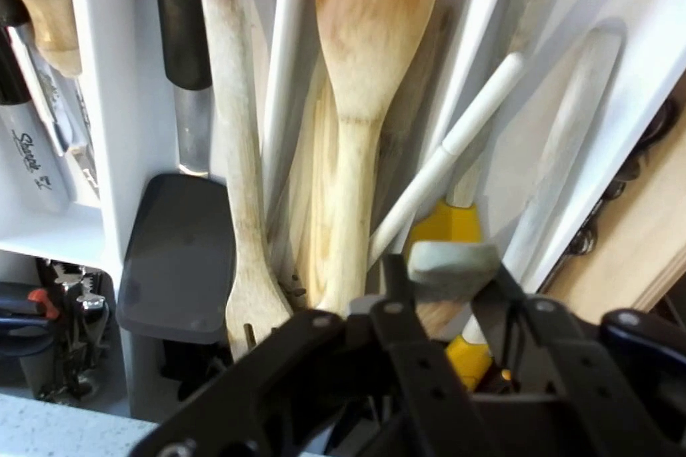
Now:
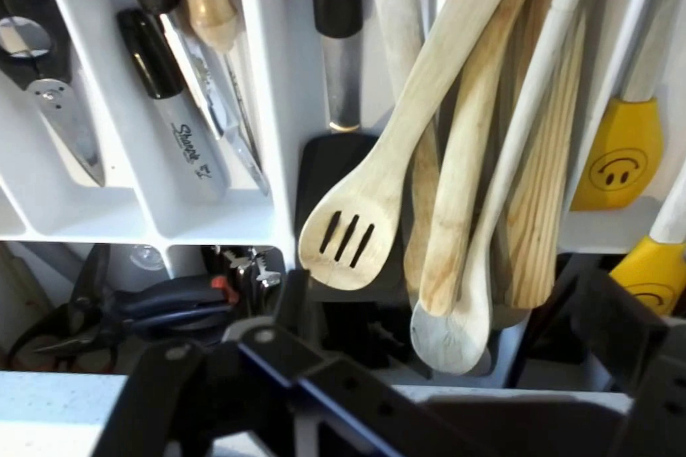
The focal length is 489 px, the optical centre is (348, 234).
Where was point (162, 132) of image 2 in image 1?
[3, 136]
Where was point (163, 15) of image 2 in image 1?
[10, 28]
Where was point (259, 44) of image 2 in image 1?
[93, 79]
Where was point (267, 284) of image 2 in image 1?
[87, 306]
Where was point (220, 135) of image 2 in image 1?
[63, 152]
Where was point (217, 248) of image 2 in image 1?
[47, 260]
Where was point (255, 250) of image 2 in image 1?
[84, 269]
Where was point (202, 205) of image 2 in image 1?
[41, 214]
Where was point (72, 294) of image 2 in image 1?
out of view
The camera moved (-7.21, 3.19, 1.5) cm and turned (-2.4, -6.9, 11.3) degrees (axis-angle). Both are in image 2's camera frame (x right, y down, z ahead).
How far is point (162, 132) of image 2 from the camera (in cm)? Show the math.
Match in image 1: (3, 136)
Lens distortion: small
Without the rotation = (3, 136) rotated by (2.4, 6.9, -11.3) degrees = (69, 182)
Parallax in x = 69 - 162 = -93 px
Pixels from centre = 69 - 348 = -279 px
Depth = (focal length · move right - pixels from centre · move ahead) / parallax = (489 · (-7.21) - (-279) · 1.5) / (-93) = (-3525.69 - (-418.5)) / (-93) = -3107.19 / (-93) = 33.4 cm
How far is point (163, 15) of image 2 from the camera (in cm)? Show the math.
Match in image 1: (10, 28)
Lens distortion: small
Without the rotation = (10, 28) rotated by (2.4, 6.9, -11.3) degrees = (54, 81)
Parallax in x = 54 - 163 = -109 px
Pixels from centre = 54 - 348 = -294 px
Depth = (focal length · move right - pixels from centre · move ahead) / parallax = (489 · (-7.21) - (-294) · 1.5) / (-109) = (-3525.69 - (-441)) / (-109) = -3084.69 / (-109) = 28.3 cm
